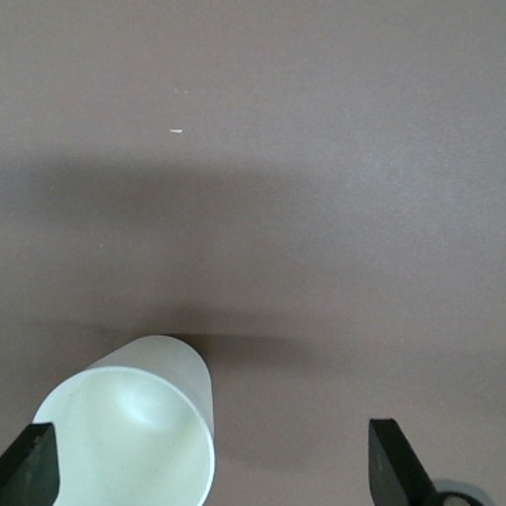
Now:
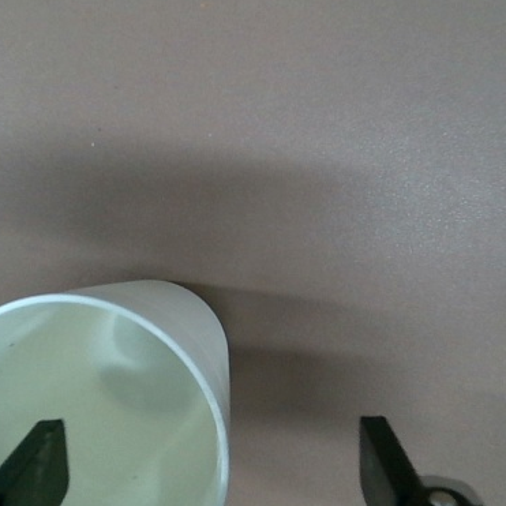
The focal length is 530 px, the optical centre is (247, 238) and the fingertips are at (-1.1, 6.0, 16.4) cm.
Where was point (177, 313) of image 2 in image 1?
[174, 360]
